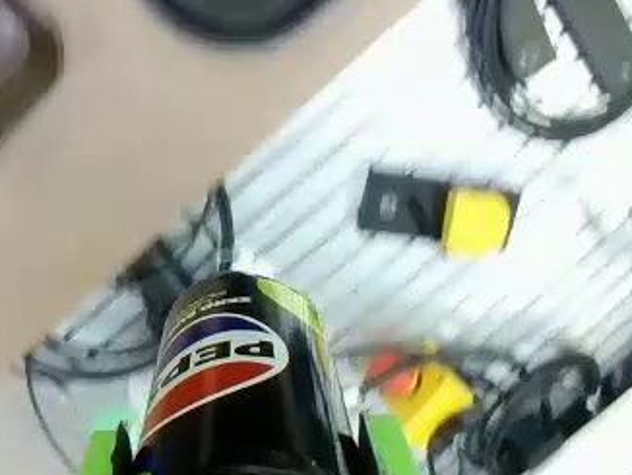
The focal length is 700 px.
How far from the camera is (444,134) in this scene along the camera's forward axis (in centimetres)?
61.6

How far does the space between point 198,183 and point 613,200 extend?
18.55 inches

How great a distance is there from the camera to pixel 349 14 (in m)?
0.406

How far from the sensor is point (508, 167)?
64.6cm

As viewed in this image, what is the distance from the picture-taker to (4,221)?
409 mm

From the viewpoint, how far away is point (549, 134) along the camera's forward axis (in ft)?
2.059

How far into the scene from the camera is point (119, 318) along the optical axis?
587 millimetres

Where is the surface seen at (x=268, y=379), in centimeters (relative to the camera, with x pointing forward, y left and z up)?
(13.6, 0.9, -2.8)

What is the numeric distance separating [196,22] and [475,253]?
0.348m

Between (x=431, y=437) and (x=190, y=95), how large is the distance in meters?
0.413

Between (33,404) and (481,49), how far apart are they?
519 millimetres

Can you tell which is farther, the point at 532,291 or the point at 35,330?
the point at 532,291

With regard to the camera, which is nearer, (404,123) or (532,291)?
(404,123)

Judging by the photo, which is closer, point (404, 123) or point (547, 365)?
point (404, 123)

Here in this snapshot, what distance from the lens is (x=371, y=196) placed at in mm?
612

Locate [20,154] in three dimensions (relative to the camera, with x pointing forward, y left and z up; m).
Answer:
(0.394, 0.176, 0.051)

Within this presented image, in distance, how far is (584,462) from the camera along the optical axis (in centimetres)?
77.6
